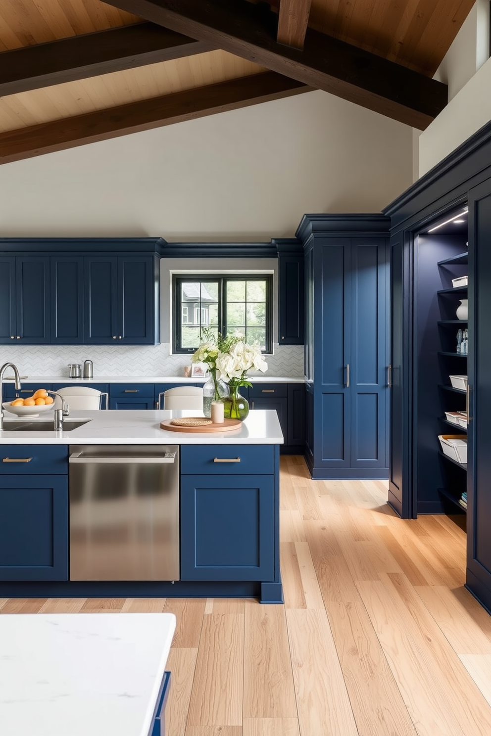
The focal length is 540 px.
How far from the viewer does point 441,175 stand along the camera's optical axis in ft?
10.8

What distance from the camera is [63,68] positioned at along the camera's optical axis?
4188 mm

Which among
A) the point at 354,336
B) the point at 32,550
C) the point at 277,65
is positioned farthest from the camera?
the point at 354,336

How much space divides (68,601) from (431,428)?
9.35ft

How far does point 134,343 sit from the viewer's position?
20.7ft

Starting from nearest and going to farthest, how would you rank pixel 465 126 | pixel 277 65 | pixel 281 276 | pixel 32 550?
pixel 32 550 < pixel 465 126 < pixel 277 65 < pixel 281 276

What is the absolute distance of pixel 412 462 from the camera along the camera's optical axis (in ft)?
13.8

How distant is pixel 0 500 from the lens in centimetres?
282

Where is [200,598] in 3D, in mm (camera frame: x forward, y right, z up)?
(2885, -240, -1232)

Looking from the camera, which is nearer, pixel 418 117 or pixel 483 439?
pixel 483 439

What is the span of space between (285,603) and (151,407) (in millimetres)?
3553

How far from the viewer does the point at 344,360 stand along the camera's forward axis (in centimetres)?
536

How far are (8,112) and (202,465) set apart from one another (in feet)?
15.1

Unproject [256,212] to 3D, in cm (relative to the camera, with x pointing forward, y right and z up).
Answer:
(664, 13, 192)

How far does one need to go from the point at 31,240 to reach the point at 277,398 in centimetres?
335

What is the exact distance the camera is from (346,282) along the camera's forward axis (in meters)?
5.30

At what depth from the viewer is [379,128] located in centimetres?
650

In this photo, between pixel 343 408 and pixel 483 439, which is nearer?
pixel 483 439

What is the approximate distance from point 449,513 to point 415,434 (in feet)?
2.30

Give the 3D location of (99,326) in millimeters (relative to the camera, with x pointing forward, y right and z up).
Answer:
(6277, -1702, 481)

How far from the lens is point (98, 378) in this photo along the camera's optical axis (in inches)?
251

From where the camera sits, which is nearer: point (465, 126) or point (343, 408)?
point (465, 126)

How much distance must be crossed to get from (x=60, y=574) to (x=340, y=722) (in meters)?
1.59
